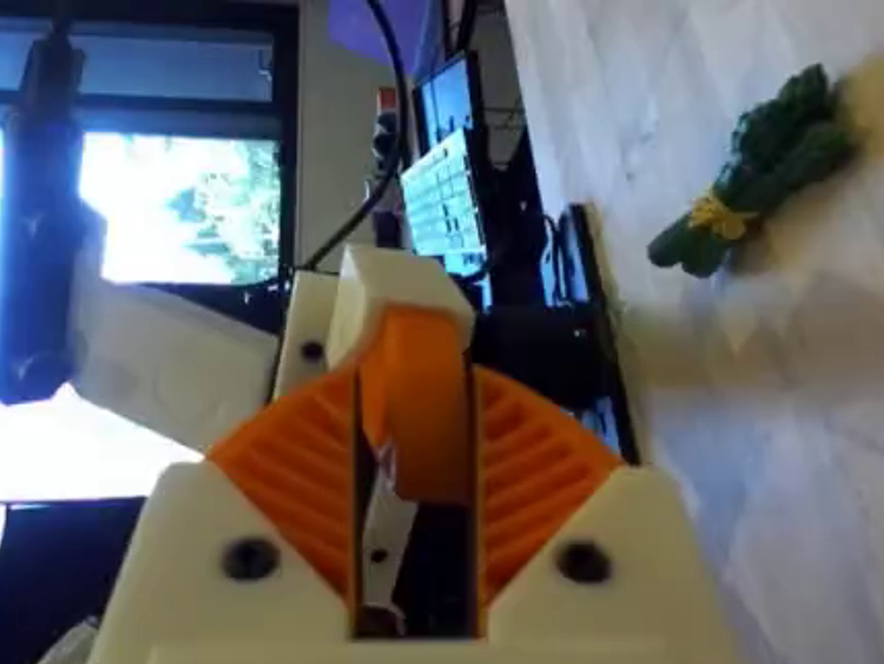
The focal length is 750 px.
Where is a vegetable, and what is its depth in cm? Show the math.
Location: (759, 176)
Opposite edges: (652, 260), (840, 99)
Apparent size = √((840 - 652)² + (260 - 99)²) = 248 px
Physical size ≈ 9.3 cm
Depth = focal length × physical size / apparent size = 750 × 9.3 / 248 = 28.1 cm
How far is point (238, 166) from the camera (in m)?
3.04
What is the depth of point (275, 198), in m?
3.02
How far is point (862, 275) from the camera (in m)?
0.24
